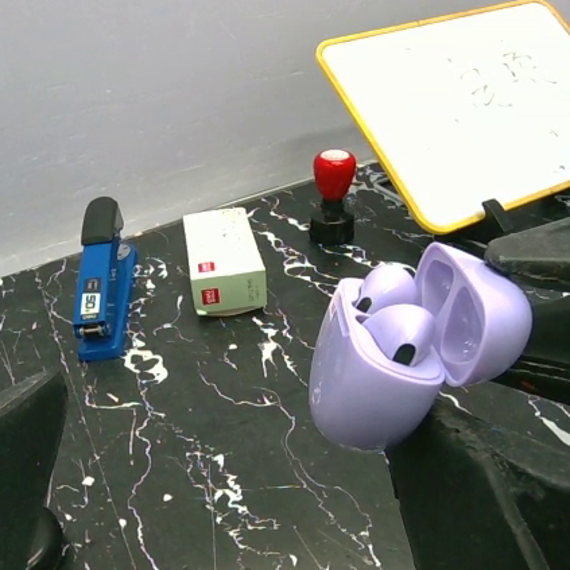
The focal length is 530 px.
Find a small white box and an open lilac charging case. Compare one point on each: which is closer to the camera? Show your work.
Small white box: pixel (224, 262), depth ≈ 39.9 cm
Open lilac charging case: pixel (377, 380), depth ≈ 10.7 cm
Comparison: 10.7 < 39.9
Answer: open lilac charging case
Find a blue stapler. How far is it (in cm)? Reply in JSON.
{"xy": [103, 282], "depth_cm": 38.7}
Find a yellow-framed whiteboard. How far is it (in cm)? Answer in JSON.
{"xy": [492, 97], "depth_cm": 49.0}
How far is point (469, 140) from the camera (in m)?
0.465
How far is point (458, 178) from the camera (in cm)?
44.7
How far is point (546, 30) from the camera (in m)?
0.540
